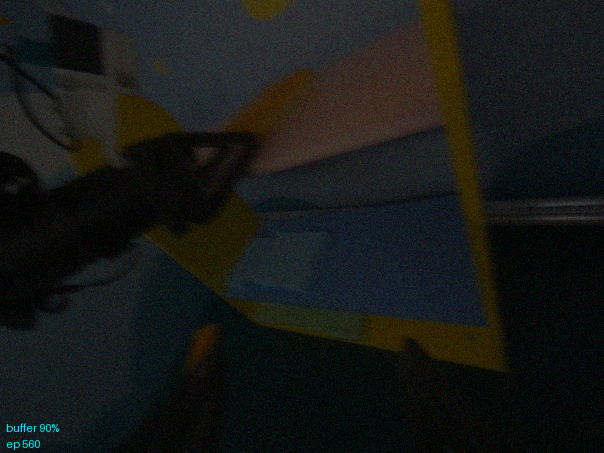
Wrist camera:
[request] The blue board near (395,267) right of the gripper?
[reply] Yes
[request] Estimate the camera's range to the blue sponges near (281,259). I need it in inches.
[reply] 20.4
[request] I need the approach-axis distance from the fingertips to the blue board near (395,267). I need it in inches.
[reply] 9.8
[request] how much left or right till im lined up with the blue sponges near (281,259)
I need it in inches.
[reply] 1.9 left
